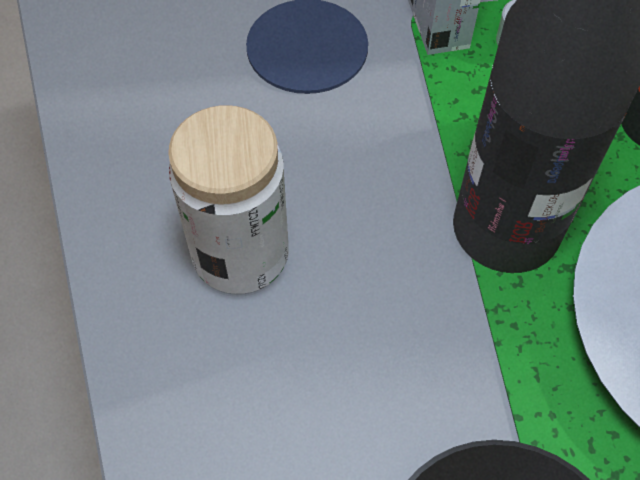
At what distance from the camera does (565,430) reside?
513 mm

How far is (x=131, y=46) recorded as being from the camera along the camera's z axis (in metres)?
0.673

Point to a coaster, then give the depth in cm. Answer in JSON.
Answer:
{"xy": [307, 46], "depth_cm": 66.8}

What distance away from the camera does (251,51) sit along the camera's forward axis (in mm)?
665

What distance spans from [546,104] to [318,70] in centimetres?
27.0

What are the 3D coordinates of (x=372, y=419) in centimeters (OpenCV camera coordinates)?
(3.3, 11.1, 51.9)

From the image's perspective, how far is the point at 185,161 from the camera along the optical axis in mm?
464

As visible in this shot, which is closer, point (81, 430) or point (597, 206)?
point (597, 206)

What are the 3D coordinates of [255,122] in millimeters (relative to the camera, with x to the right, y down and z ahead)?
(-37, -67, 478)

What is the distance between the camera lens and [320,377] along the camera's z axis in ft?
1.747

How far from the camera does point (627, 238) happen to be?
56.5 centimetres

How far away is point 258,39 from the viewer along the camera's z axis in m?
0.672

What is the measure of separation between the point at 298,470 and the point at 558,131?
9.74 inches

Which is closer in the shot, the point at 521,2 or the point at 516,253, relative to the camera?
the point at 521,2

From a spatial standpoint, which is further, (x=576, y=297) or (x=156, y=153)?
(x=156, y=153)

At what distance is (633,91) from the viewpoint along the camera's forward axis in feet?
1.381

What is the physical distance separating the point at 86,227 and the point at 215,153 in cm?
16.6

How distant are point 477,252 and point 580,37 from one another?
7.89 inches
